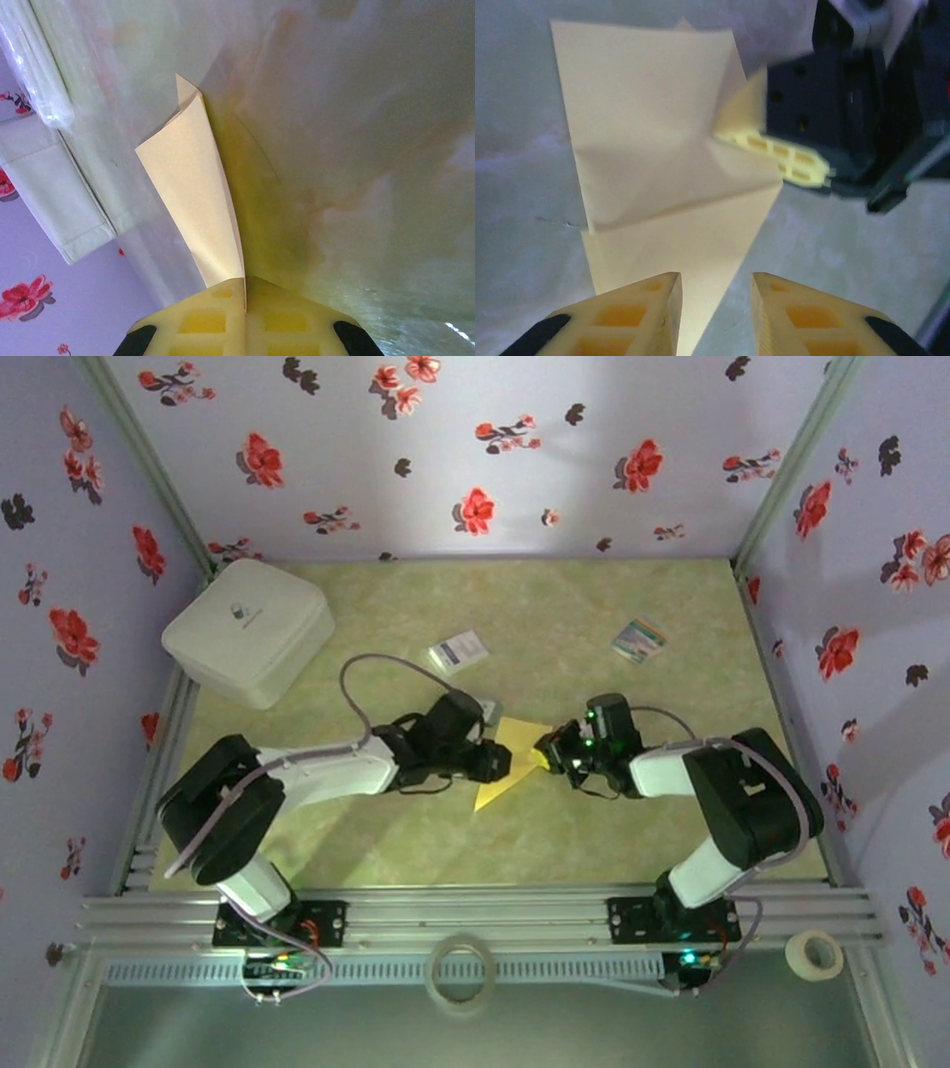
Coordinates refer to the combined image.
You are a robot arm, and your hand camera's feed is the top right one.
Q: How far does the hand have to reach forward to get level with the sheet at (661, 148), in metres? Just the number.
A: 0.076
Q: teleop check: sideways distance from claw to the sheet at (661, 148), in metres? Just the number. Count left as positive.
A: 0.030
